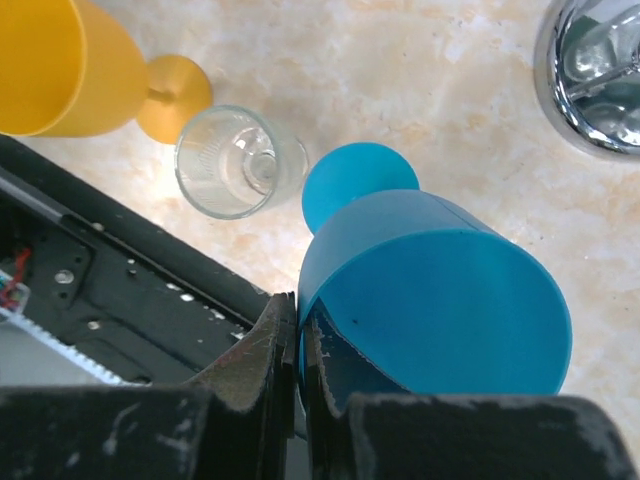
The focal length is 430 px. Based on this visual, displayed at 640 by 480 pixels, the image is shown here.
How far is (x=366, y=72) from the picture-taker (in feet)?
1.128

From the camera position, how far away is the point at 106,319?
16.07 inches

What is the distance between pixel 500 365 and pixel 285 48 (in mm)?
298

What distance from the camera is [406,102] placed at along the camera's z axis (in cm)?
34.3

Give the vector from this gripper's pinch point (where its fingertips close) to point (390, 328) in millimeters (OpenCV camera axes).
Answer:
(36, 14, 27)

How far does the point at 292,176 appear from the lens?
0.305 meters

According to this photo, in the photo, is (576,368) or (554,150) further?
(576,368)

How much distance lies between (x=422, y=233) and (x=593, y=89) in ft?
0.904

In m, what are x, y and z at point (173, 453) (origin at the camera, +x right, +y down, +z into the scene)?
(-0.011, 0.015, 0.030)

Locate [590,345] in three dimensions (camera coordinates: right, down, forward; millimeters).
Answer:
(217, 85, 349)

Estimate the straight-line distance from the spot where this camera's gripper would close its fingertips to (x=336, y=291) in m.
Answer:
0.029

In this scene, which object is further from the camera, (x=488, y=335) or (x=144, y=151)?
(x=144, y=151)

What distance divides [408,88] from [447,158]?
6.3 cm

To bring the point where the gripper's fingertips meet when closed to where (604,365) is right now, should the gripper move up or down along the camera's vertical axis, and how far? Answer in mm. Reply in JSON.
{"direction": "down", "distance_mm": 80}

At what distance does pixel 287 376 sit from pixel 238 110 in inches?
7.94

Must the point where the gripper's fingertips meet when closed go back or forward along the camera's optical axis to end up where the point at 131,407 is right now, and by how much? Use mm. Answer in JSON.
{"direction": "back", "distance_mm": 116}

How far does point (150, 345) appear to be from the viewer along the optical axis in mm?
405

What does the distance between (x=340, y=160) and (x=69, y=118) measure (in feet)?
0.487

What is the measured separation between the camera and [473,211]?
347 mm

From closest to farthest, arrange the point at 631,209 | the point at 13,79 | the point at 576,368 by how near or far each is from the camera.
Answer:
the point at 13,79 < the point at 631,209 < the point at 576,368

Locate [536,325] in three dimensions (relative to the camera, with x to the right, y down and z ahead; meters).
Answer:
(0.067, 0.026, 0.134)

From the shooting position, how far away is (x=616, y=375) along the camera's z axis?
34.9 centimetres

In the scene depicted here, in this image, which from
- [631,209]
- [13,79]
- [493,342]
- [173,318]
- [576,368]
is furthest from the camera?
[173,318]

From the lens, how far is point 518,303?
0.470 ft

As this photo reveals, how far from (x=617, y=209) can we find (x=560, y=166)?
0.054 m

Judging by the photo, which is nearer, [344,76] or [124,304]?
[344,76]

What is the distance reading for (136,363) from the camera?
0.408 meters
